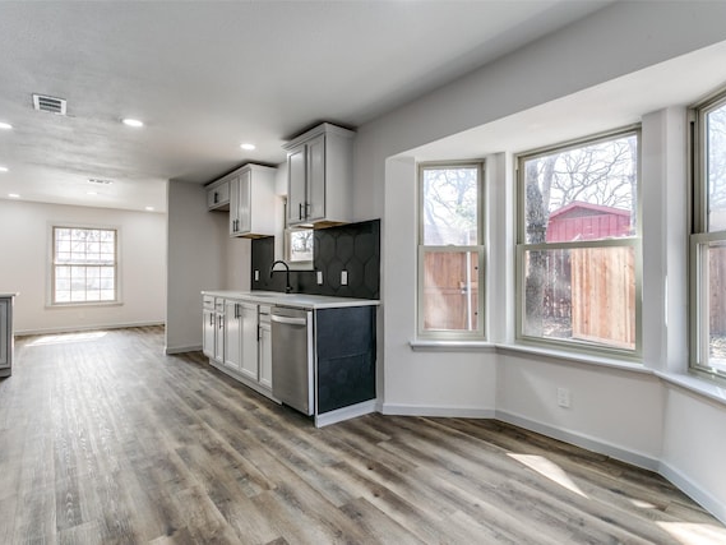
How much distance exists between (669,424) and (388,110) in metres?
2.82

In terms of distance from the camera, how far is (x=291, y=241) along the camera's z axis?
4.67 m

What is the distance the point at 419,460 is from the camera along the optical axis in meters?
2.43

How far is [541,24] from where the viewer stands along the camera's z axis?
2082mm

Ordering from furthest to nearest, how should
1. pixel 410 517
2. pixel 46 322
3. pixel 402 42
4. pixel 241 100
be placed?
pixel 46 322, pixel 241 100, pixel 402 42, pixel 410 517

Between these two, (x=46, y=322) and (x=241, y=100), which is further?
(x=46, y=322)

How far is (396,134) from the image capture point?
317 centimetres

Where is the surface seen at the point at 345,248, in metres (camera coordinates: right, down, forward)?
(-0.17, -0.23, 3.74)

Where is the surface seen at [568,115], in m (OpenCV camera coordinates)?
(1.24, -0.95, 2.37)

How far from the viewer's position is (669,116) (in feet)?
7.39

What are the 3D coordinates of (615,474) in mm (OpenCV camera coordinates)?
(1437, 1147, 2242)

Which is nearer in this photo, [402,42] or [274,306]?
[402,42]

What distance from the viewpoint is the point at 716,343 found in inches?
83.3

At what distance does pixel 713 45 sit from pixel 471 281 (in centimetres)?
197

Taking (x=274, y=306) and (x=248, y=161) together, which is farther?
(x=248, y=161)

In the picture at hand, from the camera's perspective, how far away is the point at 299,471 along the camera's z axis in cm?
231

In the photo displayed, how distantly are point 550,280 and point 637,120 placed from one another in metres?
1.15

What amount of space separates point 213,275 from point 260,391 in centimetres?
291

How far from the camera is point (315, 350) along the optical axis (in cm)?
302

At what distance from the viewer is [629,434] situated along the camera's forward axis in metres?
2.39

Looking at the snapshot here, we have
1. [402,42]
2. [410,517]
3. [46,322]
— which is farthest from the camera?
[46,322]

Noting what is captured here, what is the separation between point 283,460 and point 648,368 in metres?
2.27

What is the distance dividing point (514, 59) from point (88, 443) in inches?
146
